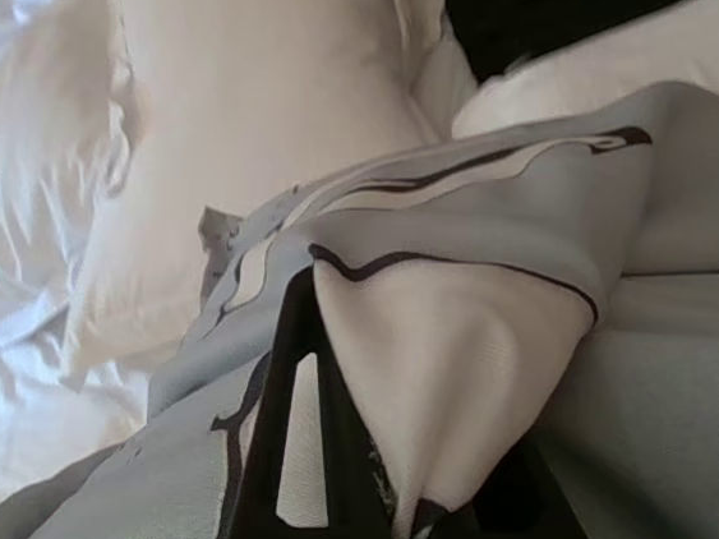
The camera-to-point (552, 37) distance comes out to 33.4 in.
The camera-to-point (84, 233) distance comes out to 37.1 in.
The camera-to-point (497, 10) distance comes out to 36.9 in.
